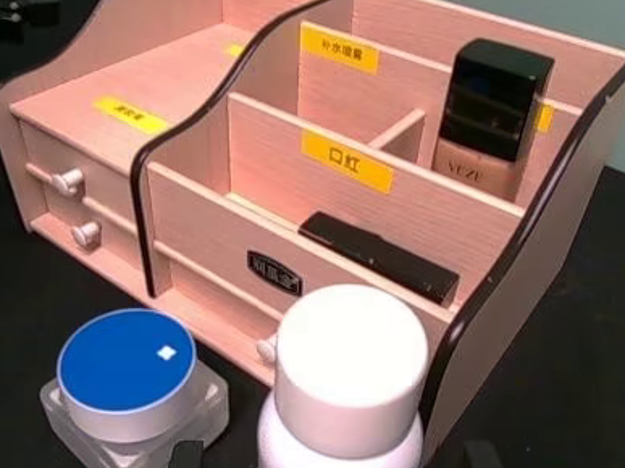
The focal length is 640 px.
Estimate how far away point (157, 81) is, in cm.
37.6
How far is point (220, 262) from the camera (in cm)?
29.6
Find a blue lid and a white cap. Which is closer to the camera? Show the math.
Blue lid: at (126, 360), depth: about 25.0 cm
White cap: at (349, 341), depth: about 14.6 cm
Comparison: 14.6 < 25.0
Answer: white cap
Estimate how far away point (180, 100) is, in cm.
35.8
